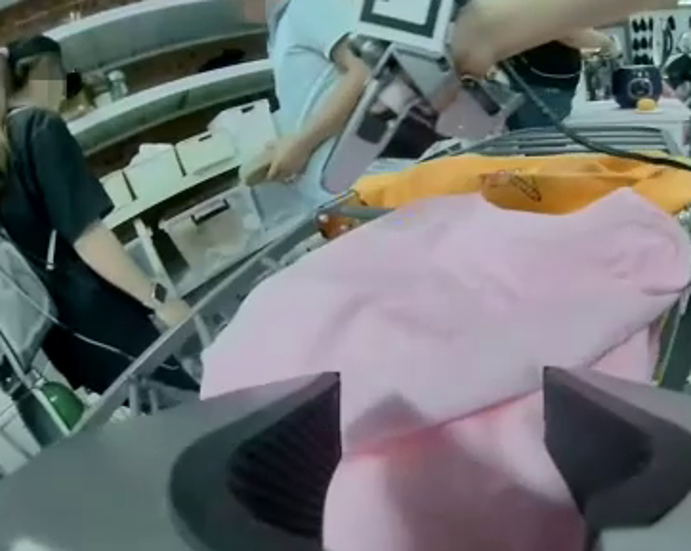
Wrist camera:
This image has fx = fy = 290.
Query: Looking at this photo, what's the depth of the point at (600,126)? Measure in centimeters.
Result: 50.1 cm
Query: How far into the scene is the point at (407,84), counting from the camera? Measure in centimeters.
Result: 18.0 cm
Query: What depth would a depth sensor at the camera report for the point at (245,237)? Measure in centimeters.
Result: 140.7 cm
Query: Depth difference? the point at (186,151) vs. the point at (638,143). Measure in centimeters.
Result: 88.6 cm
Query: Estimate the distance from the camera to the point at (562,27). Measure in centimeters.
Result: 13.4 cm
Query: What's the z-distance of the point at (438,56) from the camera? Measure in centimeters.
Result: 15.2 cm
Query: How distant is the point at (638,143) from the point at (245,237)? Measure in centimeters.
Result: 150.7 cm
